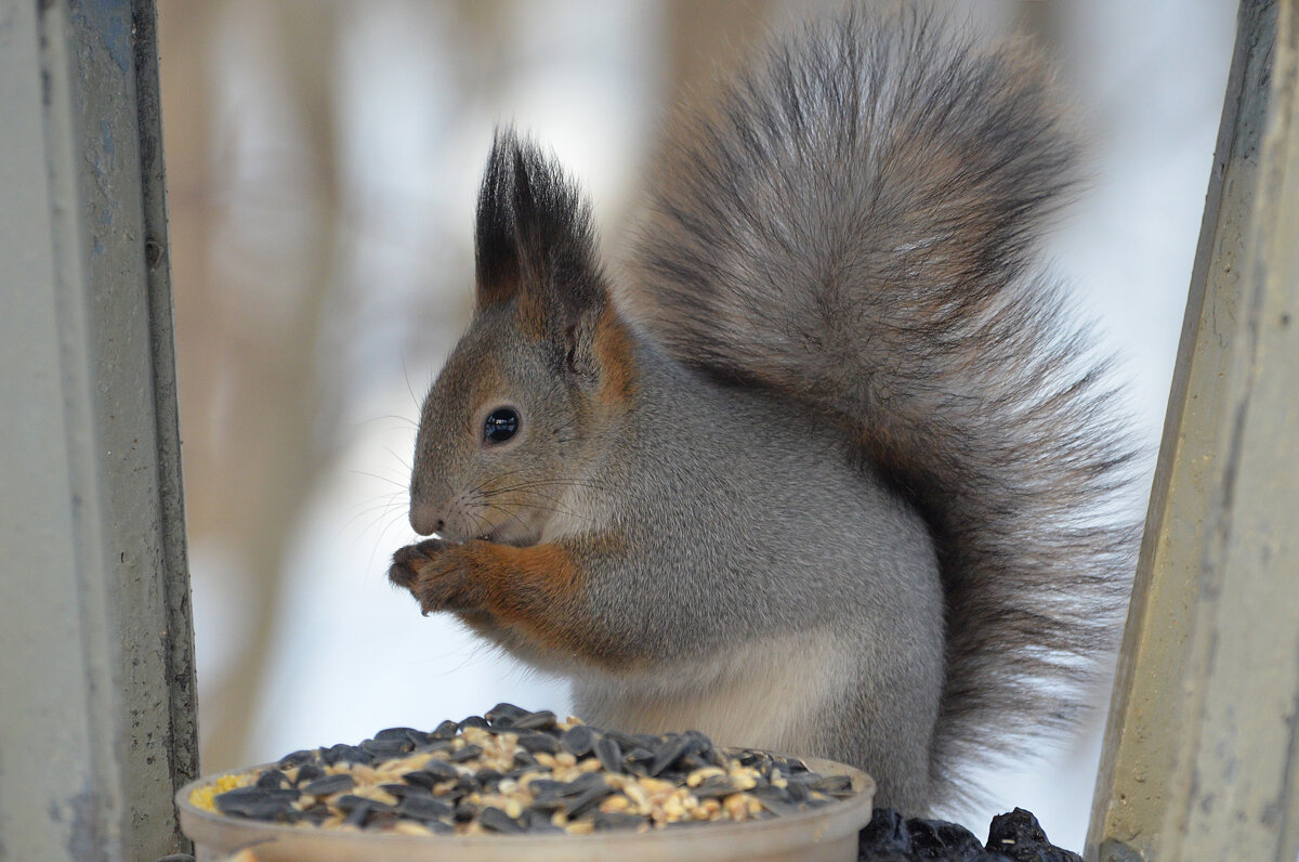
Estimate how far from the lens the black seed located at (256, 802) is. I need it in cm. roughly 28.9 cm
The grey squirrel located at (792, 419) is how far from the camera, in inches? roughly 15.4 in
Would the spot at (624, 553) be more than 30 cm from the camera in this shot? yes
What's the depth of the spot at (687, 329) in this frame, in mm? roughly 414 mm
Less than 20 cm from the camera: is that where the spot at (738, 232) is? no
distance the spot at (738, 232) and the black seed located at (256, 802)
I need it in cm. roughly 17.2 cm
